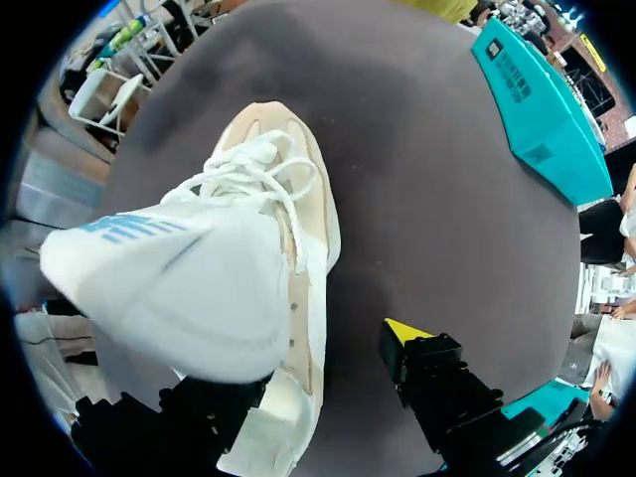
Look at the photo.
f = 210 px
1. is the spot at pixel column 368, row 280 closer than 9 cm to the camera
no
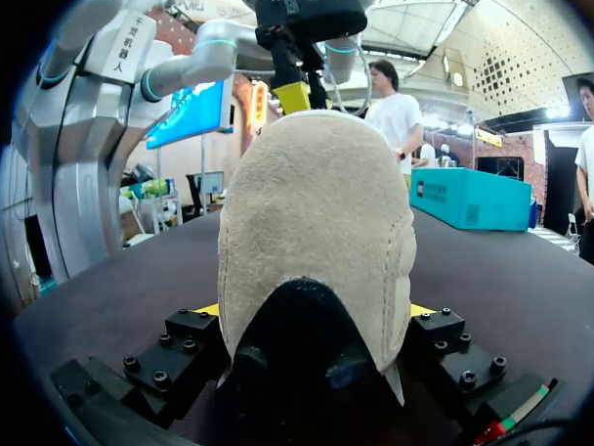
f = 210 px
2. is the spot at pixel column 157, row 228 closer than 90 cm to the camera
no
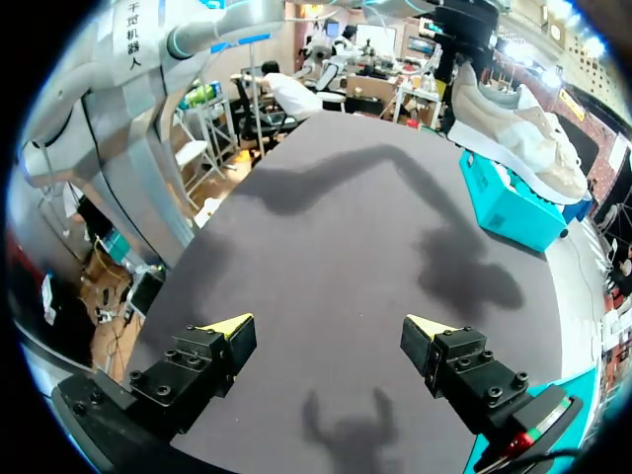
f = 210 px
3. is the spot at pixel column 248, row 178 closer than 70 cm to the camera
yes
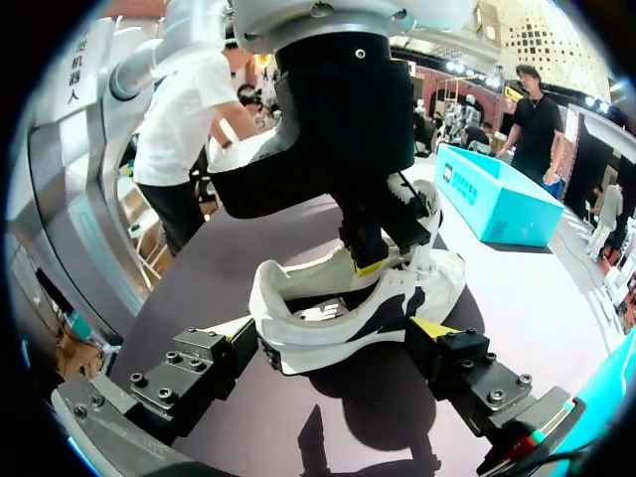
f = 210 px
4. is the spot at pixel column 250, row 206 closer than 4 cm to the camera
no
